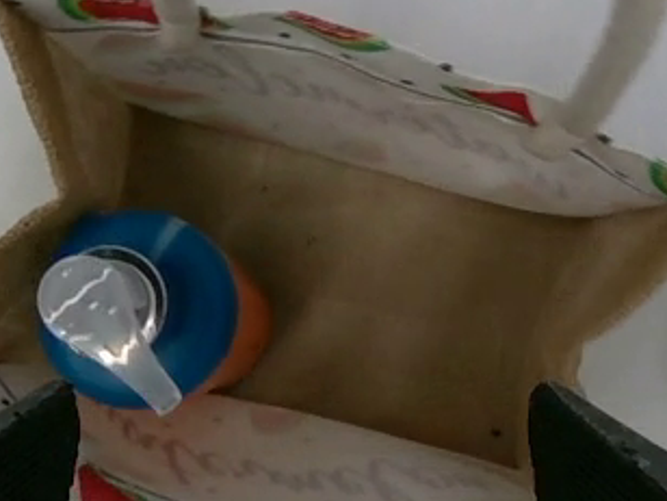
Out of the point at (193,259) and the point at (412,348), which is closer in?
Should be the point at (193,259).

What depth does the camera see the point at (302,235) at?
0.37 metres from the camera.

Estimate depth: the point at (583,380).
Roughly 0.36 metres.

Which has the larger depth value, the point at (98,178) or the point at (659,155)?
The point at (659,155) is deeper.

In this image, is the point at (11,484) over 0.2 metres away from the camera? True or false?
False

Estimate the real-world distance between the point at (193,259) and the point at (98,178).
It comes to 0.06 metres.

